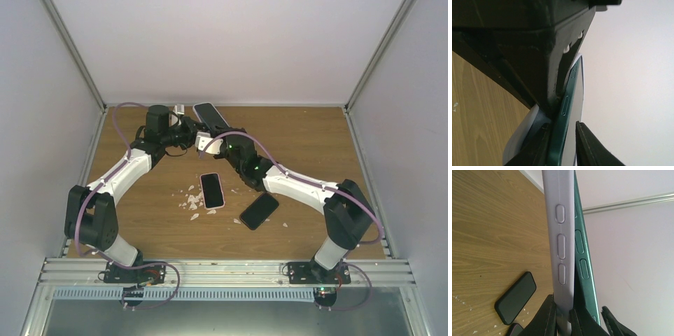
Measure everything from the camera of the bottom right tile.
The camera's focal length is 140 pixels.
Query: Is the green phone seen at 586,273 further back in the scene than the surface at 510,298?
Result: no
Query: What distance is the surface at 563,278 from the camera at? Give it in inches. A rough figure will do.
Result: approx. 3in
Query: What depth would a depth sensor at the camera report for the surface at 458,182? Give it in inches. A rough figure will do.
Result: approx. 10in
